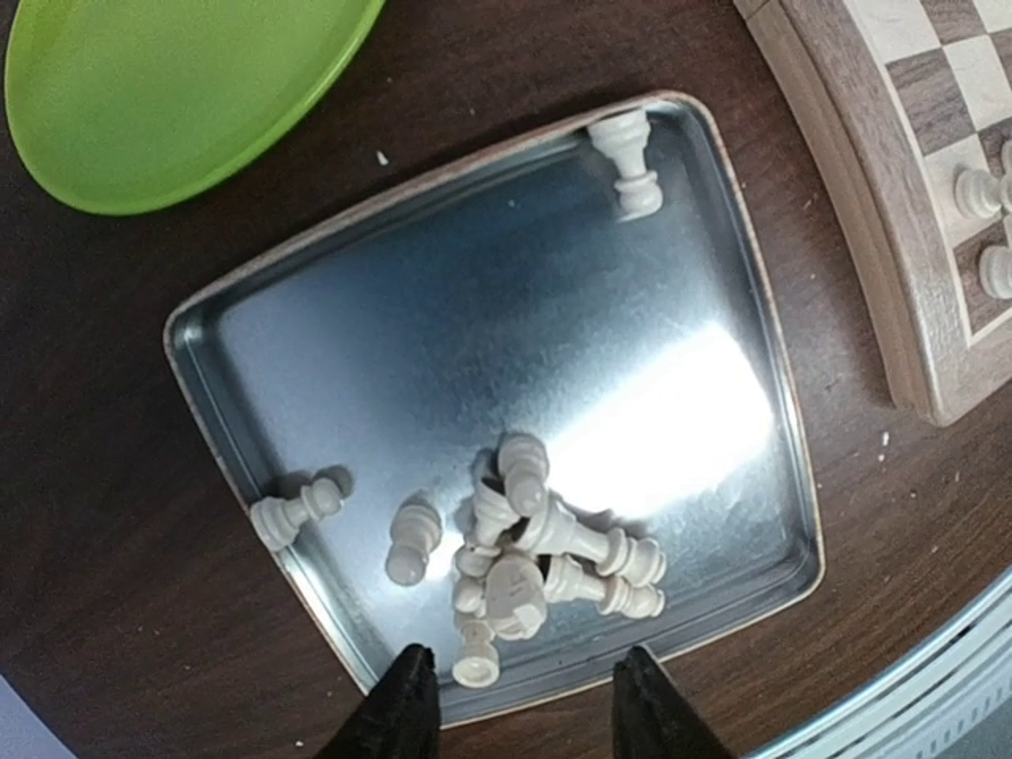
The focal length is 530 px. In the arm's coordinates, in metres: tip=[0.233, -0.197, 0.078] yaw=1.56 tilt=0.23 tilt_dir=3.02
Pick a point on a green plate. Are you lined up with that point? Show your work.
Green plate: pixel (143, 101)
Where the gripper would land: (520, 541)
Error right in the image ≈ -0.120 m
Error up in the image ≈ 0.138 m
Image right, in the arm's axes = (cos(yaw), sin(yaw)) = (cos(1.56), sin(1.56)) = (0.011, 1.000)
Image up, in the arm's axes = (-sin(yaw), cos(yaw)) = (-1.000, 0.011)
Move = error right · image right + error up · image up = -0.120 · (0.011, 1.000) + 0.138 · (-1.000, 0.011) = (-0.139, -0.118) m
Target = tip + move = (0.233, -0.197) + (-0.139, -0.118) = (0.094, -0.315) m
Length of the move = √((-0.139)² + (-0.118)²) = 0.182 m
Lined up (within 0.02 m)? 0.182 ≥ 0.02, so no
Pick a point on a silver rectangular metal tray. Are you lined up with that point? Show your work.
Silver rectangular metal tray: pixel (476, 304)
Where the gripper would land: (520, 541)
Error right in the image ≈ -0.012 m
Error up in the image ≈ 0.066 m
Image right, in the arm's axes = (cos(yaw), sin(yaw)) = (cos(1.56), sin(1.56)) = (0.011, 1.000)
Image up, in the arm's axes = (-sin(yaw), cos(yaw)) = (-1.000, 0.011)
Move = error right · image right + error up · image up = -0.012 · (0.011, 1.000) + 0.066 · (-1.000, 0.011) = (-0.066, -0.011) m
Target = tip + move = (0.233, -0.197) + (-0.066, -0.011) = (0.167, -0.208) m
Length of the move = √((-0.066)² + (-0.011)²) = 0.067 m
Lined up (within 0.02 m)? 0.067 ≥ 0.02, so no
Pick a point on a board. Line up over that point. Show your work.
Board: pixel (897, 86)
Where the gripper would land: (520, 541)
Error right in the image ≈ 0.110 m
Error up in the image ≈ 0.136 m
Image right, in the arm's axes = (cos(yaw), sin(yaw)) = (cos(1.56), sin(1.56)) = (0.011, 1.000)
Image up, in the arm's axes = (-sin(yaw), cos(yaw)) = (-1.000, 0.011)
Move = error right · image right + error up · image up = 0.110 · (0.011, 1.000) + 0.136 · (-1.000, 0.011) = (-0.135, 0.111) m
Target = tip + move = (0.233, -0.197) + (-0.135, 0.111) = (0.098, -0.086) m
Length of the move = √((-0.135)² + 0.111²) = 0.175 m
Lined up before moving (within 0.02 m)? 0.175 ≥ 0.02, so no
